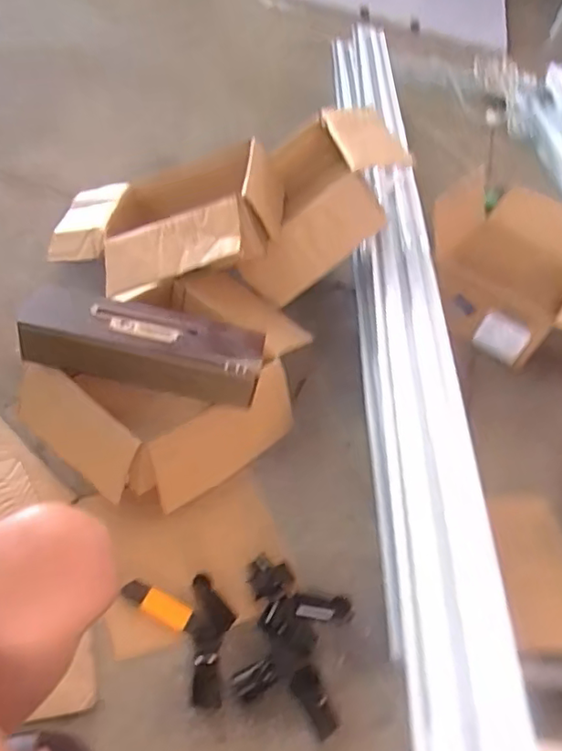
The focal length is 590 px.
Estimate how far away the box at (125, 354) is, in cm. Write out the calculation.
Endpoints: (16, 318), (262, 370)
Actual size ≈ 39.8 cm
Apparent size = √((262 − 16)² + (370 − 318)²) = 251 px
Depth = focal length × actual size ÷ apparent size = 590 × 39.8 ÷ 251 = 93.6 cm
